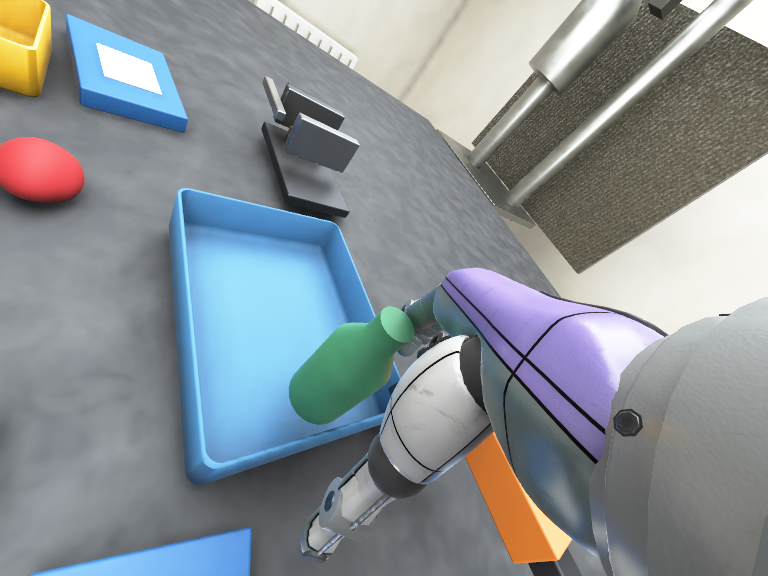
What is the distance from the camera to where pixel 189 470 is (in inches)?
6.97

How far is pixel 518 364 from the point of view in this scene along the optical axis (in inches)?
2.66

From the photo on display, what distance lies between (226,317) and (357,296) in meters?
0.124

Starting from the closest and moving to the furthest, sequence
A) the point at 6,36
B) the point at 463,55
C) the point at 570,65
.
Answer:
1. the point at 6,36
2. the point at 570,65
3. the point at 463,55

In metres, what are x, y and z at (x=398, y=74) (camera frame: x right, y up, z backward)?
(0.117, 1.722, -2.495)

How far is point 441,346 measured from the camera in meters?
0.094

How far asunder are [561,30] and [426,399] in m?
1.510

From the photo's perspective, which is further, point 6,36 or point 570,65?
point 570,65

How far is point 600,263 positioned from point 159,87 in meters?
1.803

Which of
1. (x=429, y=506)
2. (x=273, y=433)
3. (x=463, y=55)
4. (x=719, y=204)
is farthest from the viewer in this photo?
(x=463, y=55)

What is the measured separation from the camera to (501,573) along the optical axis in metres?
0.276

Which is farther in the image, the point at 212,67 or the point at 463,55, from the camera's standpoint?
the point at 463,55

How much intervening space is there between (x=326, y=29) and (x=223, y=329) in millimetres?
2550

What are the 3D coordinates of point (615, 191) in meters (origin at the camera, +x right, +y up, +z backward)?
(0.901, 0.376, -1.205)

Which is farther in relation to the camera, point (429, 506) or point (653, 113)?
point (653, 113)

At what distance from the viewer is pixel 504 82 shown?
6.498 feet

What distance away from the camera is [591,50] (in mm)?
1079

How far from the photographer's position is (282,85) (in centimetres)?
62.8

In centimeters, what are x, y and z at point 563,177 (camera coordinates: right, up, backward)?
(77.9, 48.0, -134.3)

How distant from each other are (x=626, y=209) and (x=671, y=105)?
371mm

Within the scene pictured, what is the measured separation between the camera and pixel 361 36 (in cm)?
218.1

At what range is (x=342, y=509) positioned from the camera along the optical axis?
0.111 m

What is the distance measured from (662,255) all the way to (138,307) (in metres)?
1.842
